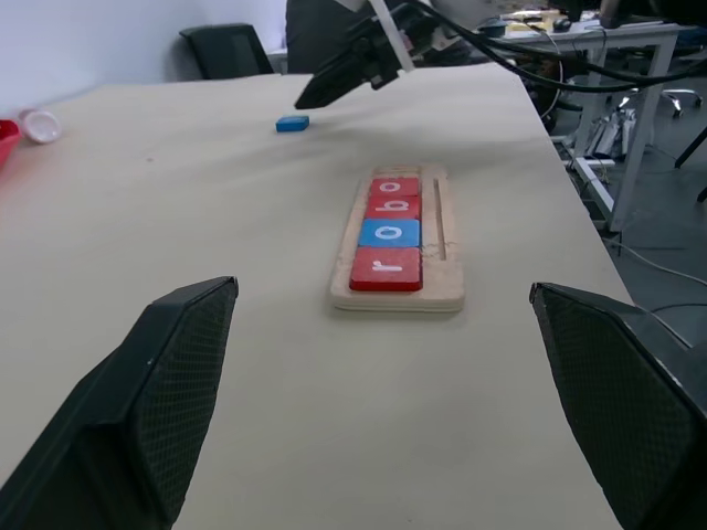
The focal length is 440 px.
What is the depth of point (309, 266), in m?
0.23
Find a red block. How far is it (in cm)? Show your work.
Position in the image: (381, 269)
Edges: (352, 269), (421, 269)
Apparent size = 421 - 352 = 69 px
Physical size ≈ 3.1 cm
Distance from the camera = focal length · physical size / apparent size = 440 · 3.1 / 69 = 19.8 cm
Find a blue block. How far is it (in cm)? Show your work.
Position in the image: (379, 232)
Edges: (360, 232), (419, 234)
Apparent size = √((419 - 360)² + (234 - 232)²) = 59 px
Physical size ≈ 3.1 cm
Distance from the camera = focal length · physical size / apparent size = 440 · 3.1 / 59 = 23.1 cm
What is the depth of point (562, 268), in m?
0.21
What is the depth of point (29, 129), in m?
0.46
